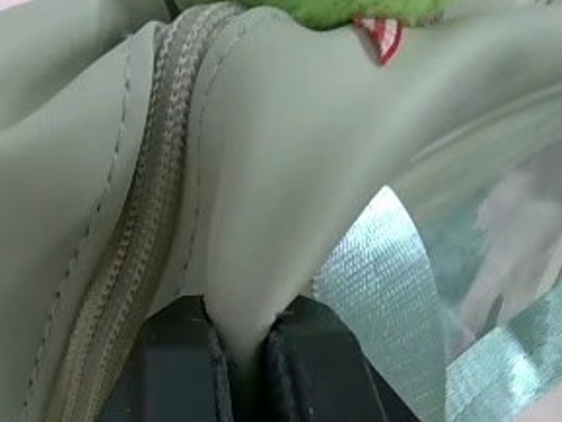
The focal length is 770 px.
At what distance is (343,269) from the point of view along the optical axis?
0.11m

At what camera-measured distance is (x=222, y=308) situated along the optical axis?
9.0 centimetres

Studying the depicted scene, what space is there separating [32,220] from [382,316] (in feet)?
0.17

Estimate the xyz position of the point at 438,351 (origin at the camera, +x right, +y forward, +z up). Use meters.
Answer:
(0.025, 0.128, -0.023)

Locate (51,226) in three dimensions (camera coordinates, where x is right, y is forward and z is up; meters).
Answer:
(-0.031, 0.103, -0.002)

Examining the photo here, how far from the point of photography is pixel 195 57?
0.11 metres

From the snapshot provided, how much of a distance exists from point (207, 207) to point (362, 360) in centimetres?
3.4

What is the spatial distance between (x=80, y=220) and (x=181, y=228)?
1.4 centimetres

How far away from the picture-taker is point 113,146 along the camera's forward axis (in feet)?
0.33

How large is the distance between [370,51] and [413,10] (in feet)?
0.04

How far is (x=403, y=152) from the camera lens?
10.9cm

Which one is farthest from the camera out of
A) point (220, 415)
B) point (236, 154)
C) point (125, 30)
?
point (125, 30)

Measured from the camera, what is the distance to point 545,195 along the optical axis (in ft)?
0.58

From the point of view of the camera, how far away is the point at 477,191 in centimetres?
14.7

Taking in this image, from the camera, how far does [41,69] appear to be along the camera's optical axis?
11.7 cm

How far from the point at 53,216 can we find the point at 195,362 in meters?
0.04

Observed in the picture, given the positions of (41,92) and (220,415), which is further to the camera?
(41,92)

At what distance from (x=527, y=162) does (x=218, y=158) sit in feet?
0.26

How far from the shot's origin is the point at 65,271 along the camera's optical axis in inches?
4.11

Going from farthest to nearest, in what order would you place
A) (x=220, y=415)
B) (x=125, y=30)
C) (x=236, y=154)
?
(x=125, y=30) > (x=236, y=154) > (x=220, y=415)

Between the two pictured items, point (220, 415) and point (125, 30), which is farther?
point (125, 30)

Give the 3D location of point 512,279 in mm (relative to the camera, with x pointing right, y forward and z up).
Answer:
(52, 185, -16)
